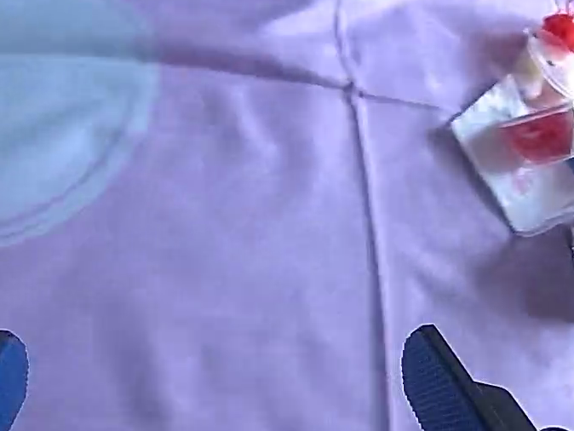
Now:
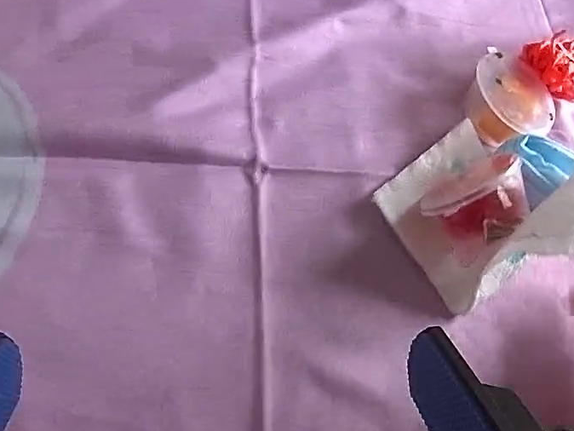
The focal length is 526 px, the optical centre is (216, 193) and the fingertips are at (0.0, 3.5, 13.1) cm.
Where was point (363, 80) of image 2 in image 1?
[425, 33]
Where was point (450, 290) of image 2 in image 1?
[514, 212]
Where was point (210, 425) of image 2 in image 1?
[338, 322]
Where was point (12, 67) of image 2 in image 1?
out of view
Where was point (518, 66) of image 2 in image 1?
[545, 36]
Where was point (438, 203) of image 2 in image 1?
[500, 136]
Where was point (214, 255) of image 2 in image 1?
[327, 164]
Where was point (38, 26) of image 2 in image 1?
out of view
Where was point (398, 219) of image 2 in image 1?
[471, 146]
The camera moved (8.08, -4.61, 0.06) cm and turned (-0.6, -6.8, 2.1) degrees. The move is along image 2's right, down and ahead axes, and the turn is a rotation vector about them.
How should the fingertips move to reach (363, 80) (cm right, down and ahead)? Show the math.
Same point in image 1: (425, 33)
Lens distortion: too large to triangulate
Estimated depth: about 28.1 cm
Right of the camera: about 8.2 cm
Down from the camera: about -6.3 cm
Offset = (right, down, depth) - fingertips = (8.2, -6.3, 28.1) - (0.0, 3.5, 13.1) = (8.2, -9.8, 15.0) cm
Between the fingers? no
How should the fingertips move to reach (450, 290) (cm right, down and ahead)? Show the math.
Same point in image 1: (514, 212)
Lens distortion: too large to triangulate
Estimated depth: about 23.8 cm
Right of the camera: about 11.6 cm
Down from the camera: about 4.8 cm
Offset = (right, down, depth) - fingertips = (11.6, 4.8, 23.8) - (0.0, 3.5, 13.1) = (11.6, 1.3, 10.7) cm
Between the fingers? no
